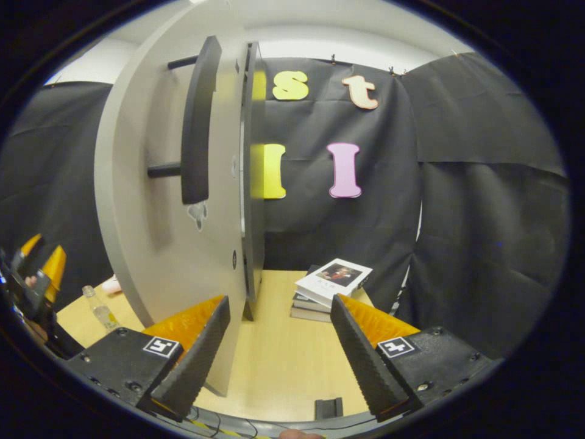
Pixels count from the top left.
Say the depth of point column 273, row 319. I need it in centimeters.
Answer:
Roughly 48.0 centimeters.
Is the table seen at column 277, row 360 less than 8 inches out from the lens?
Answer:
no
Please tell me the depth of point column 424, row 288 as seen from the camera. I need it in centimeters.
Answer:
Close to 64.1 centimeters.
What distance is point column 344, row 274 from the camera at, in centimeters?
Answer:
It's 53.6 centimeters away.
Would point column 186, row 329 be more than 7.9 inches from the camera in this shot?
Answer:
no
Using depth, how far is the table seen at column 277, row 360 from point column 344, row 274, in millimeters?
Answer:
roughly 326 millimeters
